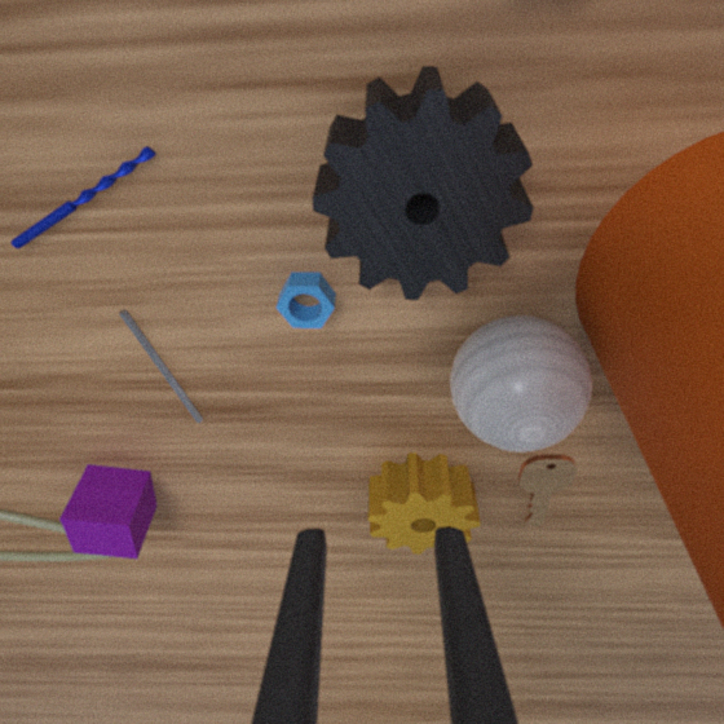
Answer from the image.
Identify the one closer to the camera: the gear at column 416, row 163 or the cube at column 110, row 511. Answer: the gear
Identify the one closer to the camera: the ball at column 521, row 383 or the nut at column 304, row 312. Answer: the ball
Identify the one closer to the camera: the spot at pixel column 10, row 709 or the key at column 544, row 481. Answer: the key at column 544, row 481
Identify the one closer to the camera: the spot at pixel column 595, row 374 or the spot at pixel column 405, row 274. Answer: the spot at pixel column 405, row 274
Identify the one closer to the camera: the spot at pixel column 168, row 18 or the spot at pixel column 617, row 560. Answer: the spot at pixel column 168, row 18
Identify the one closer to the camera: the spot at pixel column 12, row 391 or the spot at pixel column 583, row 207. Answer: the spot at pixel column 583, row 207
distance from the cube at column 110, row 511 to the gear at column 416, row 163? Answer: 189 mm
